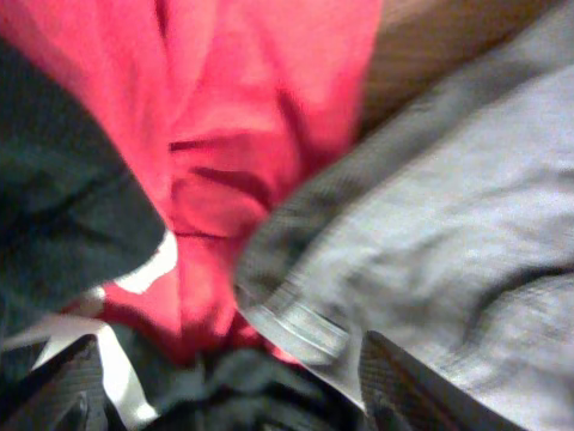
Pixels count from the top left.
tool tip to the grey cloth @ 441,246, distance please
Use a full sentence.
Distance from the claw tips to the grey cloth @ 441,246 is estimated at 106 millimetres.

